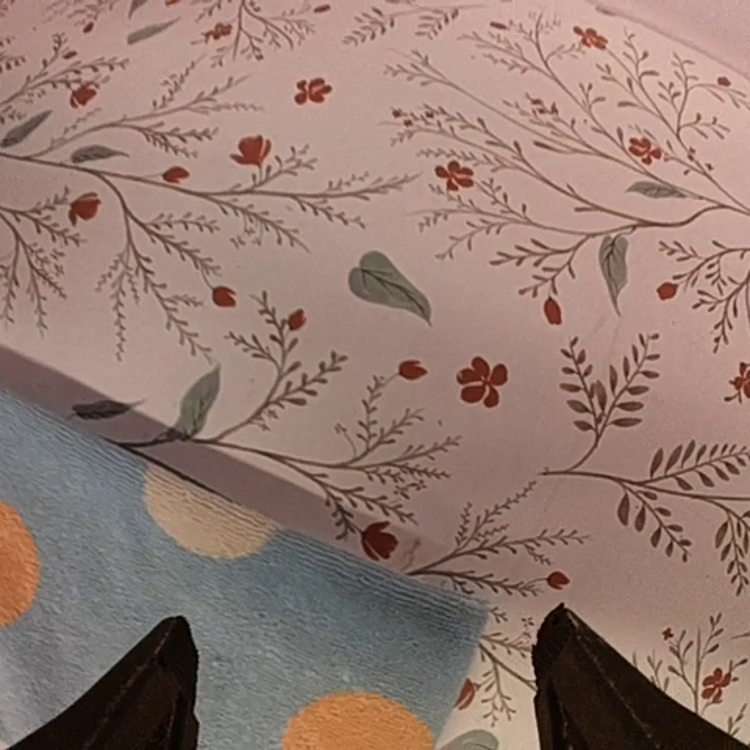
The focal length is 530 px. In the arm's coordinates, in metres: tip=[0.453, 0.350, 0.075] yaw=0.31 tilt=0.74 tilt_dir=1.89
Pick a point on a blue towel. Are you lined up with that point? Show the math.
Blue towel: pixel (24, 547)
Spot straight below the gripper: (367, 610)
Gap right in the picture: about -0.109 m
Gap up in the picture: about 0.013 m
Picture right, in the arm's axes = (cos(yaw), sin(yaw)) = (cos(0.31), sin(0.31)) = (0.952, 0.305)
Picture up, in the arm's axes = (-sin(yaw), cos(yaw)) = (-0.305, 0.952)
Move = gap right * picture right + gap up * picture up = -0.109 * (0.952, 0.305) + 0.013 * (-0.305, 0.952) = (-0.108, -0.021) m
Goal = tip + move = (0.453, 0.350) + (-0.108, -0.021) = (0.345, 0.329) m
Length of the move = sqrt((-0.108)^2 + (-0.021)^2) = 0.110 m
Lined up (within 0.02 m)? 0.110 >= 0.02, so no
